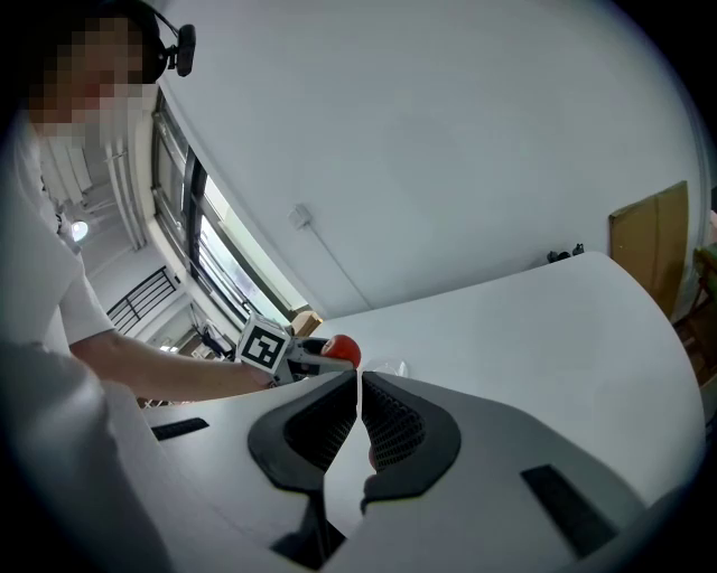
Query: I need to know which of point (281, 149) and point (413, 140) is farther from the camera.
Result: point (281, 149)
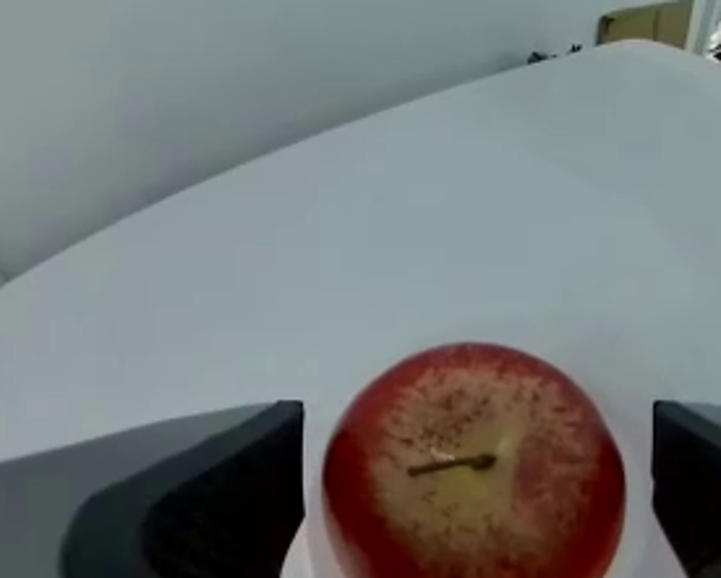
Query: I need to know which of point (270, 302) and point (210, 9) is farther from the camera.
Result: point (210, 9)
